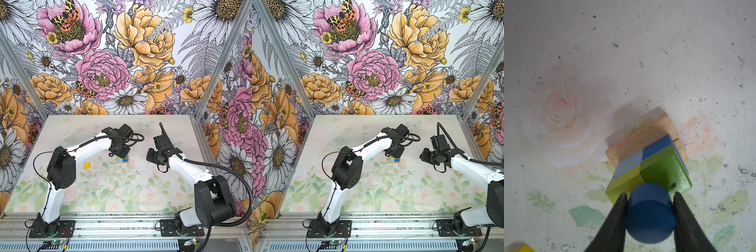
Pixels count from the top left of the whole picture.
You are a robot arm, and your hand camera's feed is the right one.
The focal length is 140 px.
How distant is the light blue cube at pixel <628, 165> from the gripper fingertips (inches)? Format: JSON -> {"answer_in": 1.6}
Depth reading at the blue cylinder at pixel <649, 215> (inches)? Format: JSON -> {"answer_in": 3.2}
